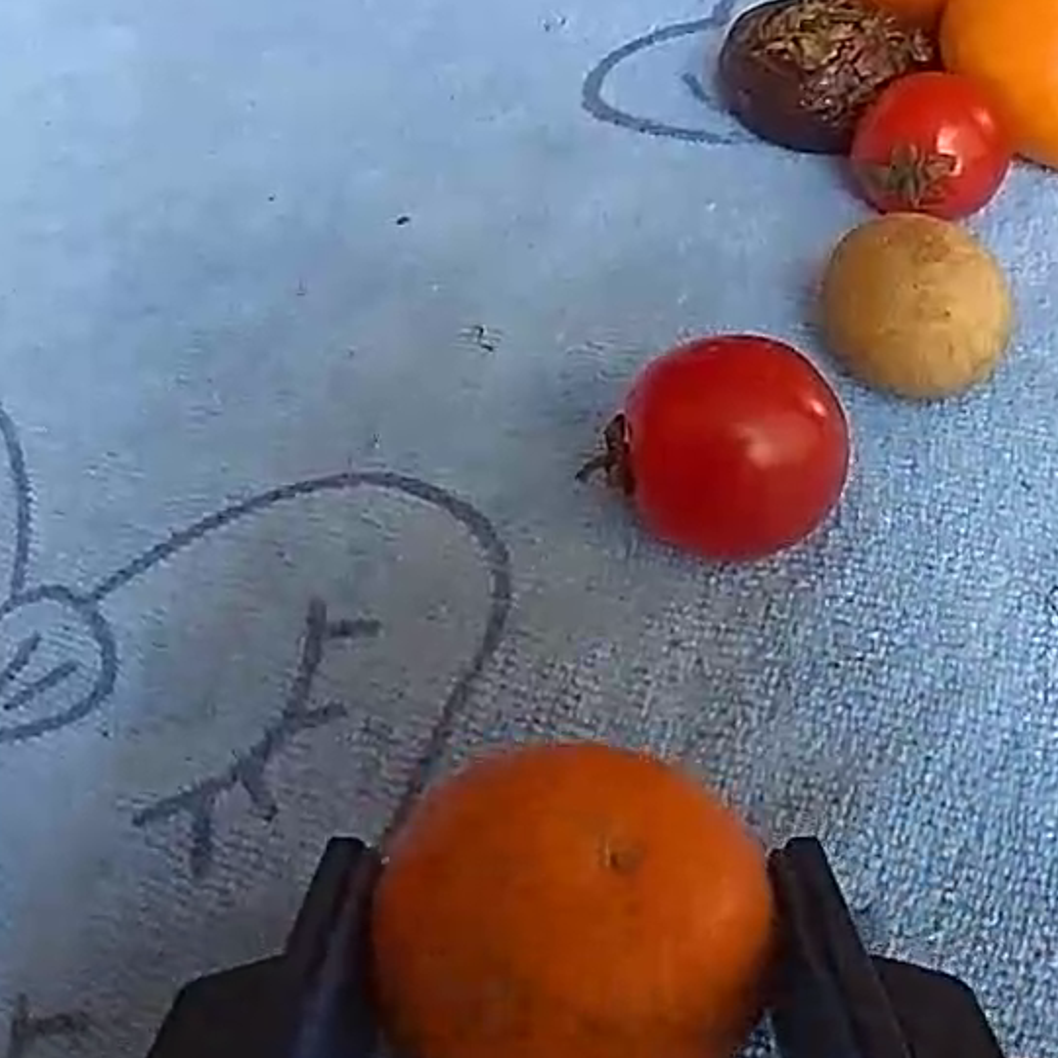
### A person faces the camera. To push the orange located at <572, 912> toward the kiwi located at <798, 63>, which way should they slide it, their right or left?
left

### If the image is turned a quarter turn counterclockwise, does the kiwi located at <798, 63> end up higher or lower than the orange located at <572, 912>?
higher

